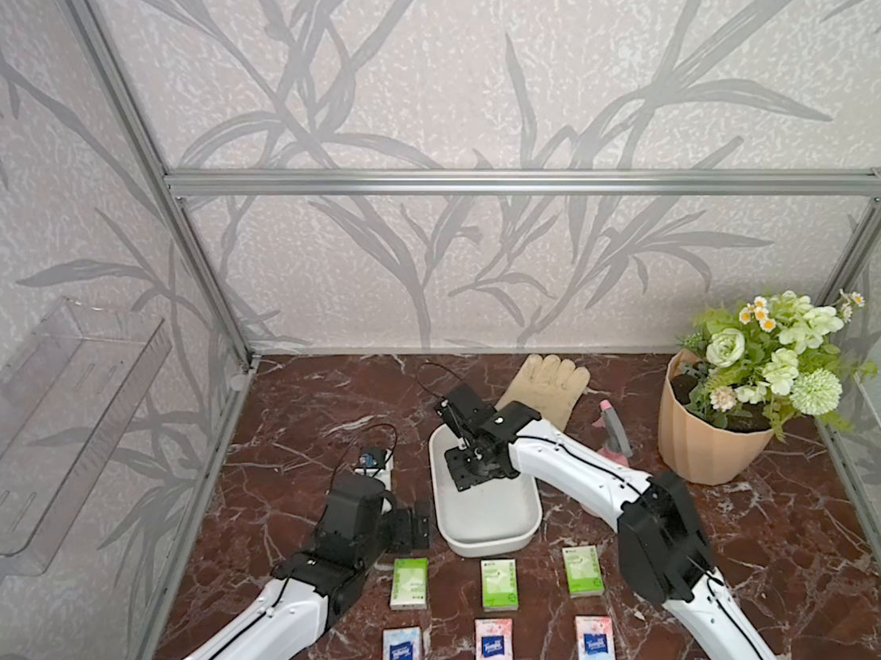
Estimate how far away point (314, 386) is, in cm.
118.3
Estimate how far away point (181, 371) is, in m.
1.055
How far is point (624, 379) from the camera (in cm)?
119.5
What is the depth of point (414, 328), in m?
1.230
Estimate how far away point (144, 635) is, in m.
0.912
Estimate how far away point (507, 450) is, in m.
0.739
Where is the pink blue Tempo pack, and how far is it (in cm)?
(402, 647), 82.2 cm
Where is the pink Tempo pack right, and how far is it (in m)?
(493, 635), 0.836 m
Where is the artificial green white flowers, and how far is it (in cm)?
(727, 362), 86.0 cm
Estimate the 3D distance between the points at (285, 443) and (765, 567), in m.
0.855
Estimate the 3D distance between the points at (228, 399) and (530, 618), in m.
0.765
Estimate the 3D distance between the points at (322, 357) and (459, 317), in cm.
30.0
